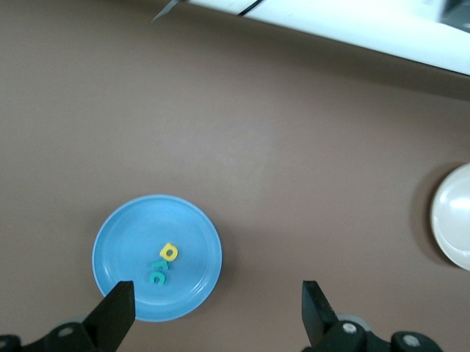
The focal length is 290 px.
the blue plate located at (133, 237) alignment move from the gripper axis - 16 cm left and 6 cm down
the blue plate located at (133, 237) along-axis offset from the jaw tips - 28 cm
